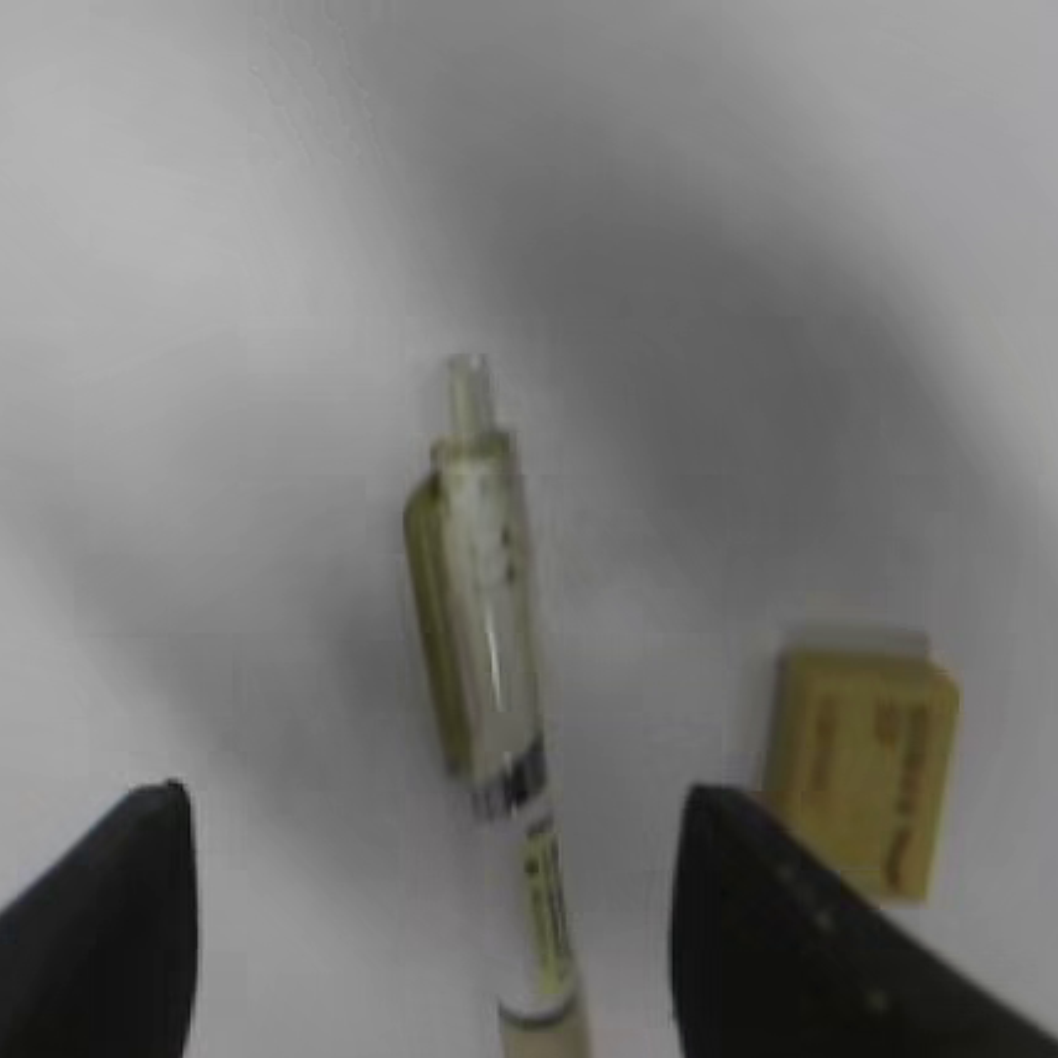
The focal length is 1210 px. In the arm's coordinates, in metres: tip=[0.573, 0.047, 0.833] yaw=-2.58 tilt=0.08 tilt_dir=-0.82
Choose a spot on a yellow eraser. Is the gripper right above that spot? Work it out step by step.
Yellow eraser: pixel (863, 723)
Going straight down, the gripper lands at: (433, 688)
Gap right in the image ≈ 0.059 m
Gap up in the image ≈ -0.003 m
Image right, in the arm's axes = (cos(yaw), sin(yaw)) = (cos(-2.58), sin(-2.58)) = (-0.846, -0.533)
Image up, in the arm's axes = (-sin(yaw), cos(yaw)) = (0.533, -0.846)
Move = gap right × image right + gap up × image up = 0.059 × (-0.846, -0.533) + (-0.003) × (0.533, -0.846) = (-0.052, -0.029) m
New position = tip + move = (0.573, 0.047) + (-0.052, -0.029) = (0.521, 0.018) m
Distance to move = √((-0.052)² + (-0.029)²) = 0.060 m
Lined up (within 0.02 m)? 0.060 ≥ 0.02, so no
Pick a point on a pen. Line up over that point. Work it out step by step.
Pen: pixel (468, 532)
Going straight down, the gripper lands at: (433, 688)
Gap right in the image ≈ 0.004 m
Gap up in the image ≈ 0.023 m
Image right, in the arm's axes = (cos(yaw), sin(yaw)) = (cos(-2.58), sin(-2.58)) = (-0.846, -0.533)
Image up, in the arm's axes = (-sin(yaw), cos(yaw)) = (0.533, -0.846)
Move = gap right × image right + gap up × image up = 0.004 × (-0.846, -0.533) + 0.023 × (0.533, -0.846) = (0.009, -0.022) m
New position = tip + move = (0.573, 0.047) + (0.009, -0.022) = (0.582, 0.025) m
Distance to move = √(0.009² + (-0.022)²) = 0.024 m
Already lined up (within 0.02 m)? 0.024 ≥ 0.02, so no
